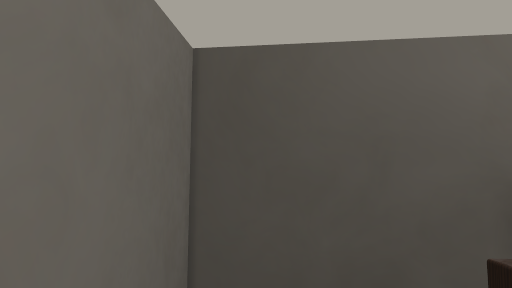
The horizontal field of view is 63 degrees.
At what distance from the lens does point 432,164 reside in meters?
1.787

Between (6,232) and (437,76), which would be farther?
(437,76)

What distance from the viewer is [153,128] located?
1491 mm

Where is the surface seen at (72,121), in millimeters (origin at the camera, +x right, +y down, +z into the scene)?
(-430, -53, 988)

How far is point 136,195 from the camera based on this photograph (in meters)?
1.340

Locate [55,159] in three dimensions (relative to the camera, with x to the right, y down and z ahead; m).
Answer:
(-0.438, 0.034, 0.921)

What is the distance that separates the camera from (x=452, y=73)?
182.4 centimetres

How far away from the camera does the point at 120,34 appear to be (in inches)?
48.93

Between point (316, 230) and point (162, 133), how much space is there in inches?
30.46

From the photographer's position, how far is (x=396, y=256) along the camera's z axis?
175.9 cm

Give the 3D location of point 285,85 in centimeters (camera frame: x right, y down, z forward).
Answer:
(13.4, -26.6, 191.7)

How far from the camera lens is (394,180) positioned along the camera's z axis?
1799mm

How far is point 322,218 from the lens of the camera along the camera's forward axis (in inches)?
71.61

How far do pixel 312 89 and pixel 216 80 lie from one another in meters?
0.446

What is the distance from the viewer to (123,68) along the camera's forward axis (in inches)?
49.59

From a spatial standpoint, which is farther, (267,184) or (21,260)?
(267,184)

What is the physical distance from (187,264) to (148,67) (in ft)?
2.960

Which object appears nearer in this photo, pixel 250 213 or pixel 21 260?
pixel 21 260

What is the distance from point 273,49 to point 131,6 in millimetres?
782

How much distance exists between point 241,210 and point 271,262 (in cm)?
25.8

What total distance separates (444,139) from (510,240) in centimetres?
47.8
